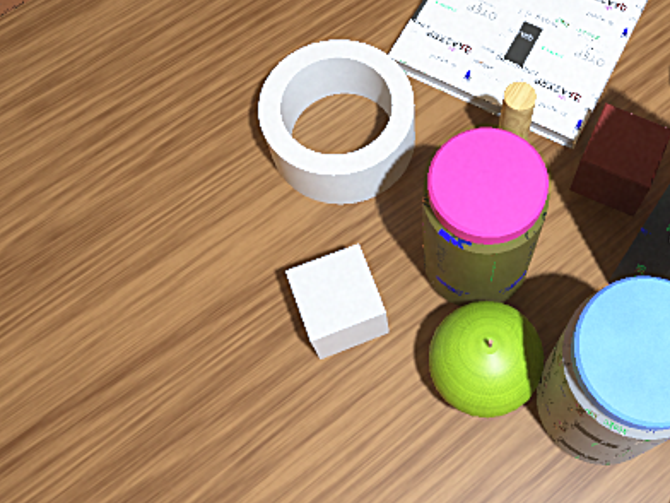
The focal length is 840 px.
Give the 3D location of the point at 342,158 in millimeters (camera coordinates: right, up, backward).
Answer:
(6, 62, -558)

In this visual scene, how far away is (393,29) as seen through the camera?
646mm

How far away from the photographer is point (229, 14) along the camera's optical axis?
2.180ft

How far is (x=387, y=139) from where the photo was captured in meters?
0.559

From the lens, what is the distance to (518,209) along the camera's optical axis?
0.441m

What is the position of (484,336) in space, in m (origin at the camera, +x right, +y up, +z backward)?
(0.088, -0.050, -0.488)

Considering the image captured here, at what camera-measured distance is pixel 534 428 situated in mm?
531

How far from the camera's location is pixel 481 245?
0.454 meters

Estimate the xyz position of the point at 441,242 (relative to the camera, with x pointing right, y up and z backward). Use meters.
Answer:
(0.060, 0.005, -0.470)

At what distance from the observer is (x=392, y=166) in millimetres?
574

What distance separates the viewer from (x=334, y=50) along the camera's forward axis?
23.13 inches

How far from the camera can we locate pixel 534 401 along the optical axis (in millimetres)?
536
